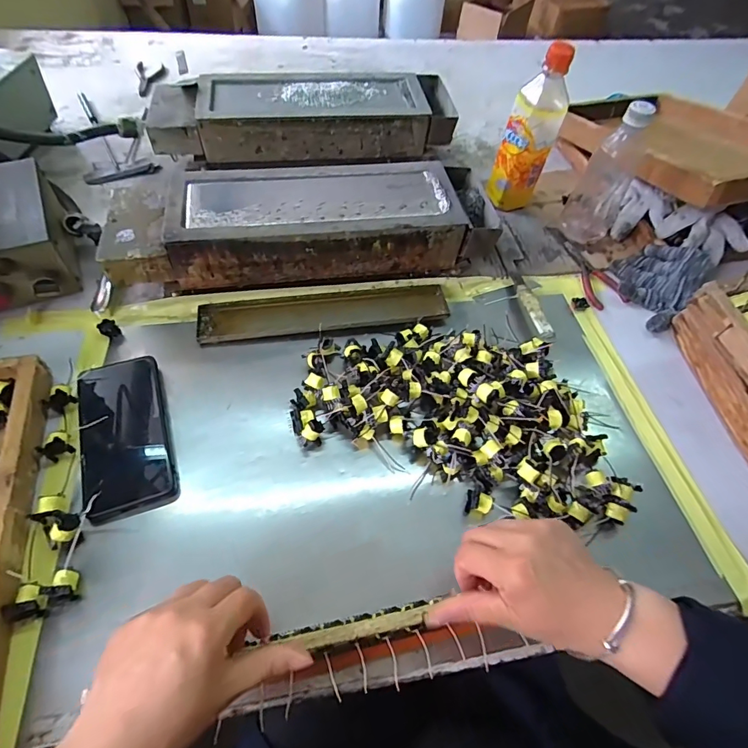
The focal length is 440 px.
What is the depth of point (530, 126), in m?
0.58
